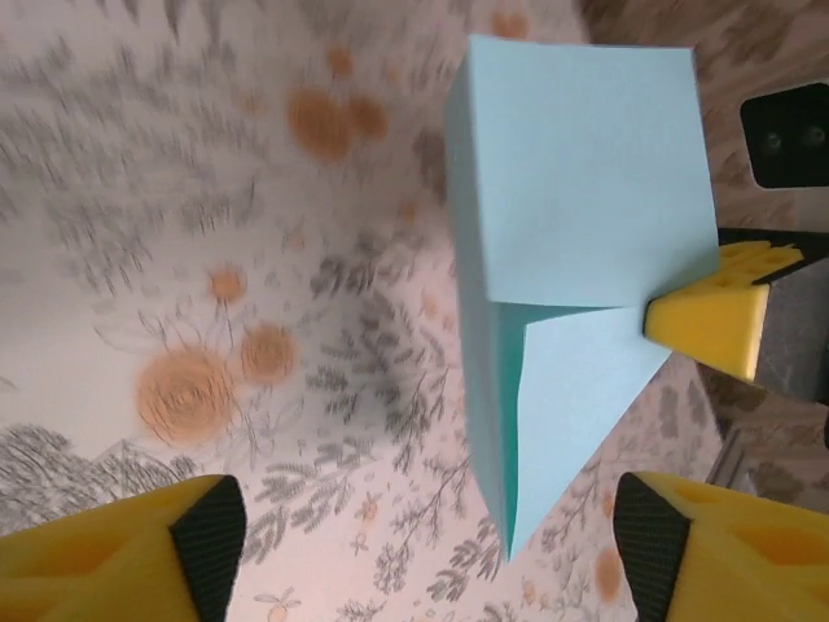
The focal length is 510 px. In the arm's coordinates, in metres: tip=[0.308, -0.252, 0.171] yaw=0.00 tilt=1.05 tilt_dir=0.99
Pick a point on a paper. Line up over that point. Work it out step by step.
Paper: at (583, 204)
Going straight down, the gripper lands at: (159, 499)
Error right in the image ~ 0.086 m
Error up in the image ~ 0.101 m
Image right, in the arm's axes = (cos(yaw), sin(yaw)) = (cos(0.00), sin(0.00)) = (1.000, 0.000)
Image up, in the arm's axes = (-sin(yaw), cos(yaw)) = (0.000, 1.000)
Move = error right * image right + error up * image up = 0.086 * (1.000, 0.000) + 0.101 * (0.000, 1.000) = (0.086, 0.101) m
Target = tip + move = (0.308, -0.252) + (0.086, 0.101) = (0.394, -0.151) m
Distance to move = sqrt(0.086**2 + 0.101**2) = 0.133 m
Already lined up (within 0.02 m)? 0.133 >= 0.02, so no
